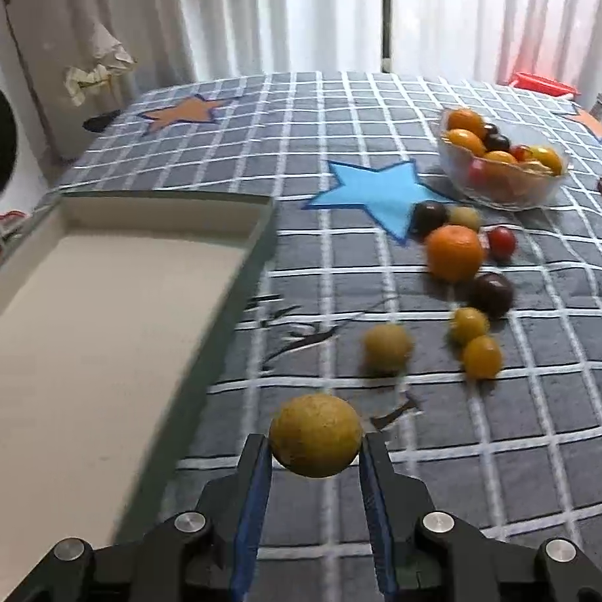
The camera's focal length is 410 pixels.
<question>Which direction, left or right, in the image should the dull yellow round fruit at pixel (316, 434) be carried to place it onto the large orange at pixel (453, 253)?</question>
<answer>right</answer>
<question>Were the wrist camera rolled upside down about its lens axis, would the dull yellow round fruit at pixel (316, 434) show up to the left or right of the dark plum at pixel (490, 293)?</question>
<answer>right</answer>
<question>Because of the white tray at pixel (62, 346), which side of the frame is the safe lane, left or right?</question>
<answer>right</answer>
